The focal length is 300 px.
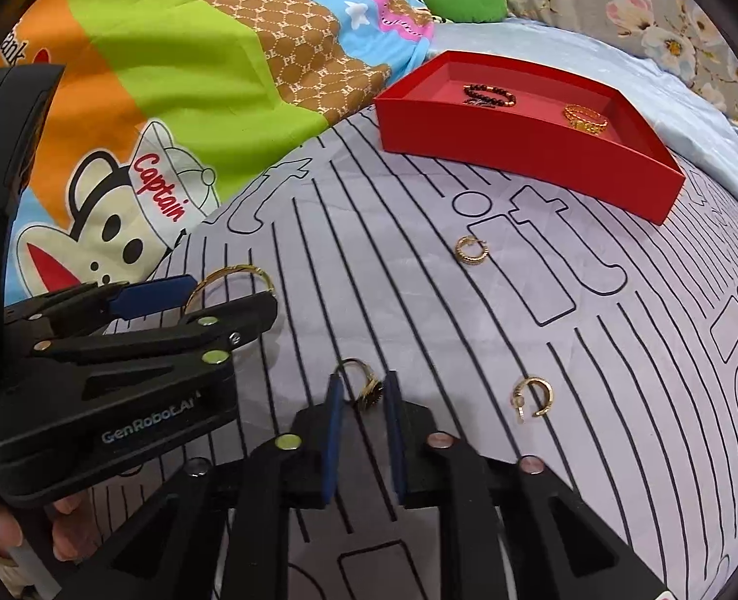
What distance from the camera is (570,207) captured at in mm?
165

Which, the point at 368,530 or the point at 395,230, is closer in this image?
the point at 368,530

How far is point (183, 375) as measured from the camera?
0.207ft

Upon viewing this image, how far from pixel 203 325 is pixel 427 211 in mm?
145

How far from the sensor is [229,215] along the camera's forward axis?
21.8cm

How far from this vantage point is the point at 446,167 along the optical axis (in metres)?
0.206

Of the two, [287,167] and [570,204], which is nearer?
[570,204]

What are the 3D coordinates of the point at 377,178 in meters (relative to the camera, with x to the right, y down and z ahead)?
(0.006, -0.088, 0.208)

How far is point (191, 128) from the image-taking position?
0.728 feet

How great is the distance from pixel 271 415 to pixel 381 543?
75 mm

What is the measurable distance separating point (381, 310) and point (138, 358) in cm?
11.0

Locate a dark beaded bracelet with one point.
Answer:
(489, 94)

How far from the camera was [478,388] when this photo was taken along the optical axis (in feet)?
0.390

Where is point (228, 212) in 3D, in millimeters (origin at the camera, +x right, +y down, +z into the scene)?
(-114, -72, 221)

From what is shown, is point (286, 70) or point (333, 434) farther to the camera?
point (286, 70)

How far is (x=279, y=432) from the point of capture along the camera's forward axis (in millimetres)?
121

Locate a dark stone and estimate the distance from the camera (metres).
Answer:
(360,384), 0.129 metres

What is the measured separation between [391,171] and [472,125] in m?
0.070

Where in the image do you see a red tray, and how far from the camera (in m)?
(533, 147), 0.165 m

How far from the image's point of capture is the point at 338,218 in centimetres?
19.0
